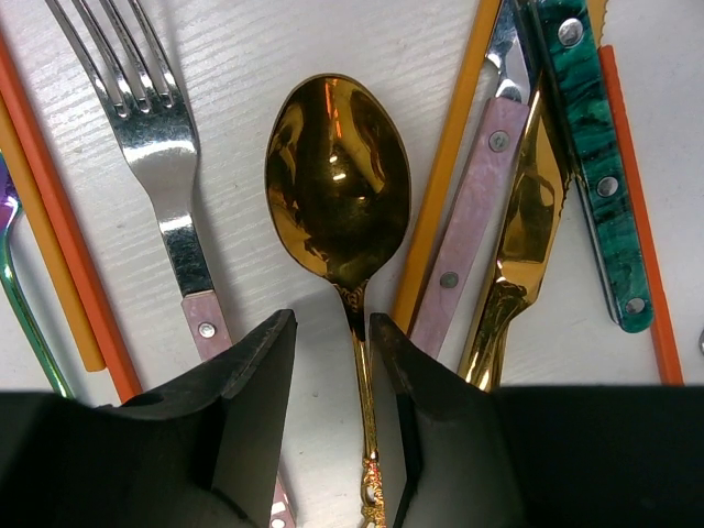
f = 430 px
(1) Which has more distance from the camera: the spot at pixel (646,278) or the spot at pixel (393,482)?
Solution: It would be the spot at pixel (646,278).
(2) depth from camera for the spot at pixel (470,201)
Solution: That's 133 mm.
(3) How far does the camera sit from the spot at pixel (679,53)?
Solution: It's about 124 mm away.
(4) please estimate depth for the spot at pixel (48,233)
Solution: 135 mm, roughly.
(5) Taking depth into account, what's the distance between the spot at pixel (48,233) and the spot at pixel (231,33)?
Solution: 85 mm
